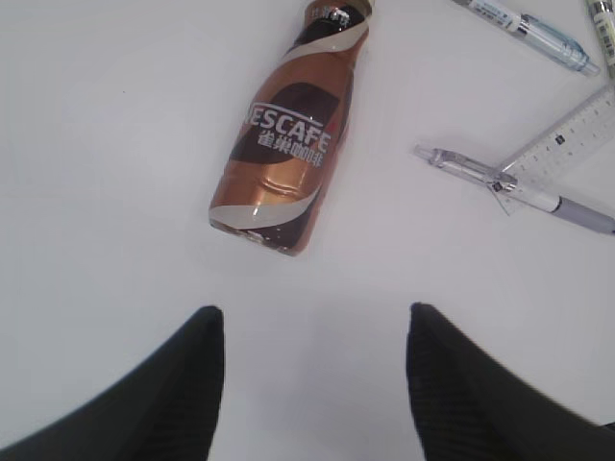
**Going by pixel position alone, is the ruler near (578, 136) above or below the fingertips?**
Above.

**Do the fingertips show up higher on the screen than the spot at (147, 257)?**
No.

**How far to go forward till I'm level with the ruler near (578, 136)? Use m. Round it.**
0.20 metres.

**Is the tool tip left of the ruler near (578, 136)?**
Yes.

